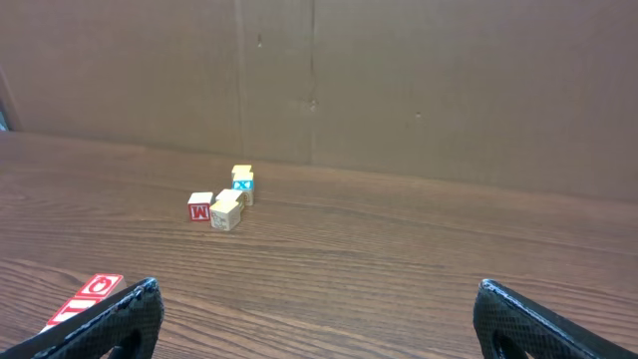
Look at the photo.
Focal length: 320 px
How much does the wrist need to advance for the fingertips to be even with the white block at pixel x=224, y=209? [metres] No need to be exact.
0.30 metres in the pointing direction.
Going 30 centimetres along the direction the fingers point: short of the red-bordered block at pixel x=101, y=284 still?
no
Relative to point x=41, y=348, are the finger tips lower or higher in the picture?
The finger tips are higher in the picture.
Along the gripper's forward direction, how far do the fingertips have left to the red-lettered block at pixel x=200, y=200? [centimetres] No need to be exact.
Close to 33 centimetres.
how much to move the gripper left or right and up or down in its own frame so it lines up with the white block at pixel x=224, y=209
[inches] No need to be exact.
The in-plane displacement from the gripper axis to the white block at pixel x=224, y=209 amounts to 5 inches to the left and 6 inches down.
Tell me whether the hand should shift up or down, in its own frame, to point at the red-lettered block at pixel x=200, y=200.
To aim directly at the red-lettered block at pixel x=200, y=200, the end effector must shift, in its own frame, down.
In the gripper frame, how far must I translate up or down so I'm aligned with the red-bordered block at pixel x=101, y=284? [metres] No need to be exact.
The gripper's vertical error to the red-bordered block at pixel x=101, y=284, expressed in its own frame, is 0.15 metres down.
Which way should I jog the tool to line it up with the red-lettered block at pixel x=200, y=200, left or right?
Should be left.
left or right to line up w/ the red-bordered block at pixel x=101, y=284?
Confirmed: left.
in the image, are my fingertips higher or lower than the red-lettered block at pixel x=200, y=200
In the image, the fingertips appear lower than the red-lettered block at pixel x=200, y=200.
